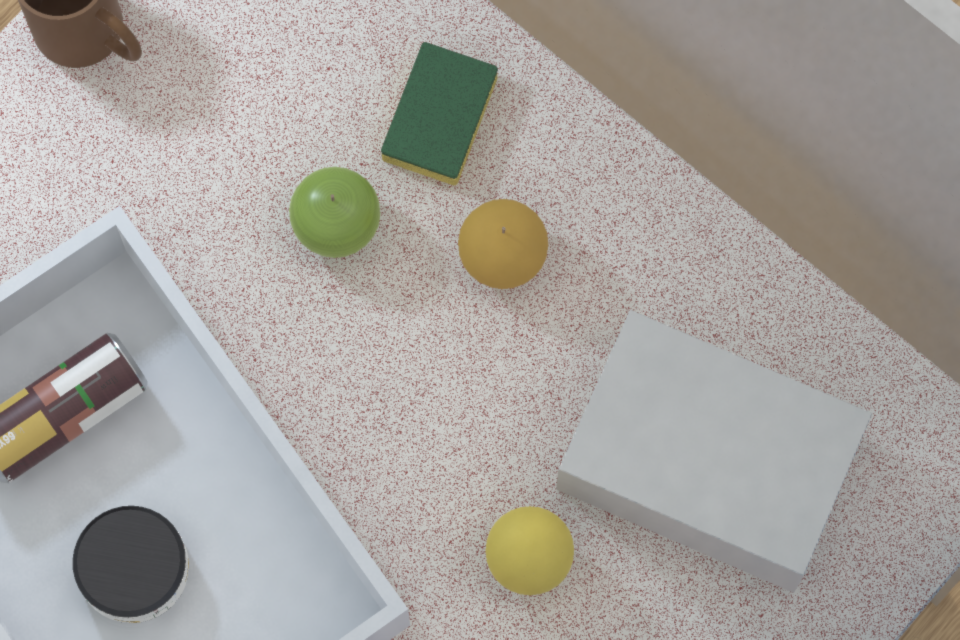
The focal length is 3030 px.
- Tell me the distance from the viewpoint to the mug at pixel (79, 31).
- 2.33 meters
- Report the depth value at the sponge at pixel (439, 113).
- 2.37 meters
- I'm wondering how far the ball at pixel (529, 550) is from the mug at pixel (79, 31).
- 0.53 meters
- Measure how far the box at pixel (712, 451) and the sponge at pixel (439, 113) are from each other.
- 0.35 meters
- depth of the spot at (218, 499)
- 2.31 meters
- Depth of the ball at pixel (529, 550) from the viewer?
- 2.24 meters
- How long would a straight line from the spot at (63, 541) to the spot at (712, 466) be?
- 0.50 meters
- How far does the box at pixel (712, 451) lie from the point of view of this shot?
- 2.25 meters
